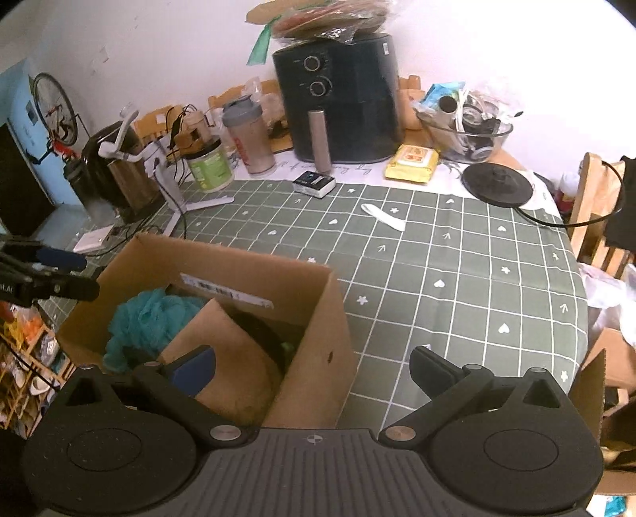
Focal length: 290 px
Question: Which has the larger depth value, the green tub near (209, 163) or the green checked tablecloth near (457, 259)? Format: JSON
Answer: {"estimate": "green tub"}

Question: By what amount is the yellow pack near (413, 163) deeper than the box near (318, 318)? (Unit: centimetres) Format: JSON
Answer: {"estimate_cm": 33.7}

Question: Tell which is farther away: the white strip near (384, 217) or the small dark packet near (314, 184). Format: JSON
Answer: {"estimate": "small dark packet"}

Question: Which has the larger depth value, the spot at (266, 321) or the shaker bottle near (249, 135)? Format: JSON
Answer: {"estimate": "shaker bottle near (249, 135)"}

Question: Am I right that the spot at (306, 293) is closer to the camera than the black air fryer near (342, 100), or not? Format: JSON
Answer: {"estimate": true}

Question: i need the depth for the spot at (301, 195)
(Unit: centimetres) Format: JSON
Answer: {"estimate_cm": 58.5}

